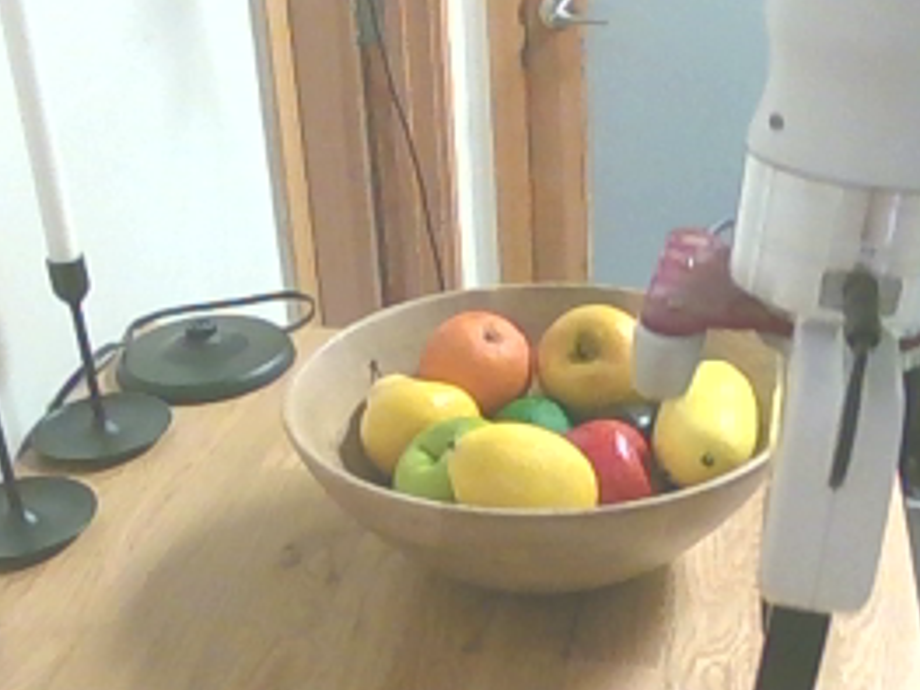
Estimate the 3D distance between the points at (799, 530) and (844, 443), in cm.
3.5
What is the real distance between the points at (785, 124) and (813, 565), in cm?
14.3
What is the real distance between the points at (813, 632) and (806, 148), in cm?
16.8
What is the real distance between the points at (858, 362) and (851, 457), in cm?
2.9
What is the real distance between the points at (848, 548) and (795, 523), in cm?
1.8
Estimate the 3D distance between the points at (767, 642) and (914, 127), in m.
0.18
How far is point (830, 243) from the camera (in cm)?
44.5
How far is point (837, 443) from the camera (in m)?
0.41
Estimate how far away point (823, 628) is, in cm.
48.6
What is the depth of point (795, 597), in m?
0.44
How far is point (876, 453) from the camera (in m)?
0.42
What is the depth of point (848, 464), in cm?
41.2
